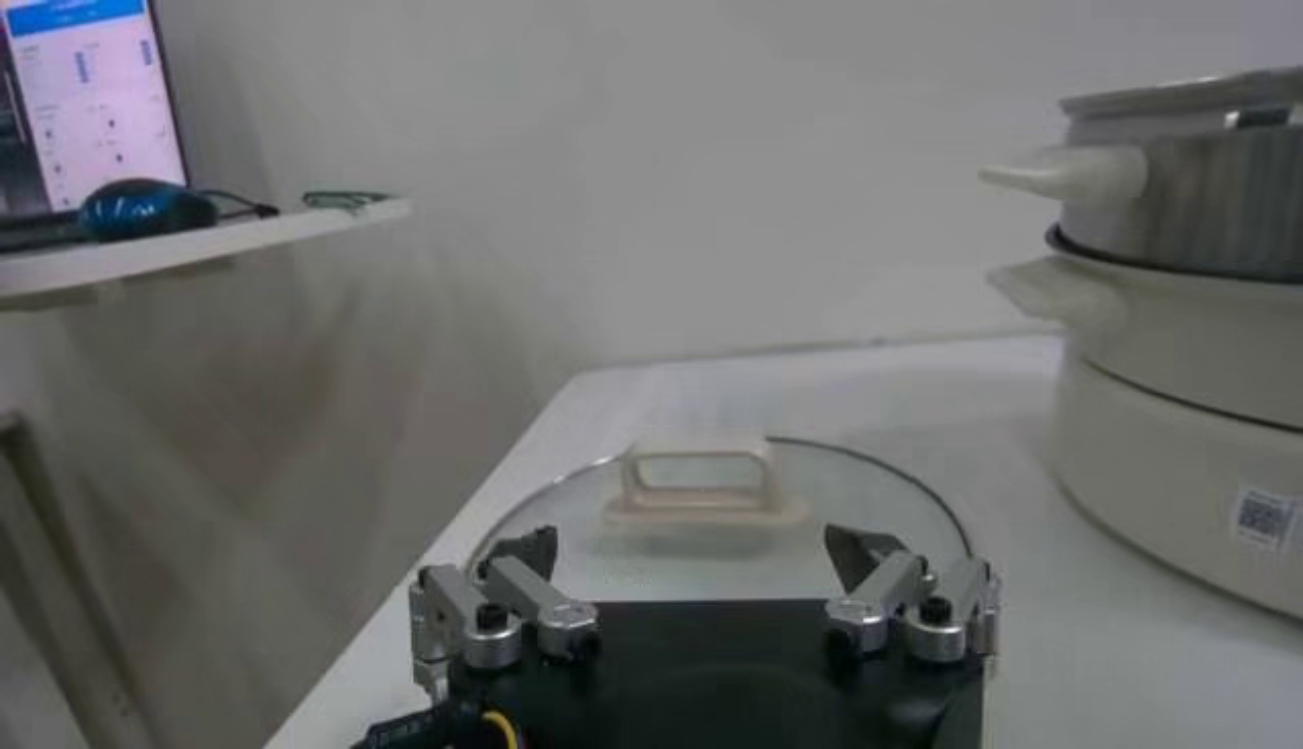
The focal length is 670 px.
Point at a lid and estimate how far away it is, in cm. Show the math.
Location: (662, 554)
Edge pixels: (499, 524), (950, 514)
Apparent span = √((950 - 499)² + (524 - 514)²) = 451 px
Physical span ≈ 28.3 cm
Depth = focal length × physical span / apparent span = 670 × 28.3 / 451 = 42.0 cm
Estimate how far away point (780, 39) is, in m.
0.613
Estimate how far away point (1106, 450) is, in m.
0.331
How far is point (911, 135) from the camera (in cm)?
62.3
